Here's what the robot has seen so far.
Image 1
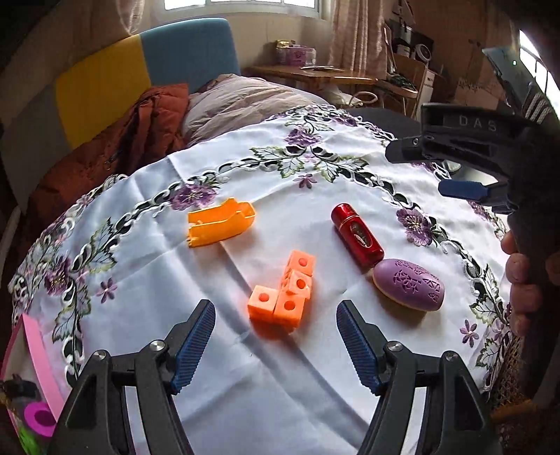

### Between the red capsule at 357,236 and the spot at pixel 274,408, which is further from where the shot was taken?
The red capsule at 357,236

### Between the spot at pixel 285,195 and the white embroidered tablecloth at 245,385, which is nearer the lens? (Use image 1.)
The white embroidered tablecloth at 245,385

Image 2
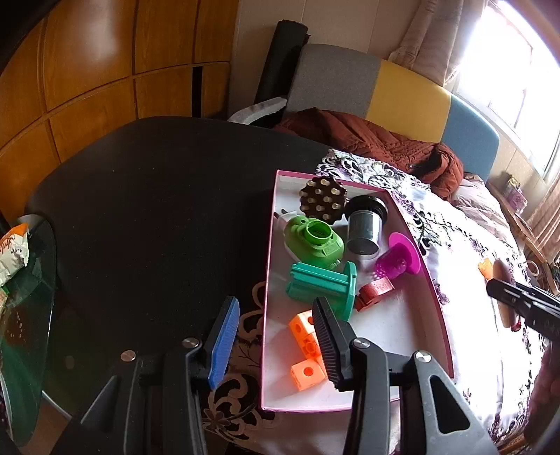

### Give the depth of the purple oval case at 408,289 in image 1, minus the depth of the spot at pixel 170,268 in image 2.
-0.066 m

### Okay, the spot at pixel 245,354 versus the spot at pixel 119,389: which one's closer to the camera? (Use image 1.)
The spot at pixel 119,389

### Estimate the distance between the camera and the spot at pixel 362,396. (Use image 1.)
0.121 m

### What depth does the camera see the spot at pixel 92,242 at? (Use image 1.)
0.207 m

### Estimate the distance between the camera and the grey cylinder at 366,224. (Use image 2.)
0.230 m

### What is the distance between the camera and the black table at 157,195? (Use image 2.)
0.290 m

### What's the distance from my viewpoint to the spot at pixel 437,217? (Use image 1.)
0.230 m

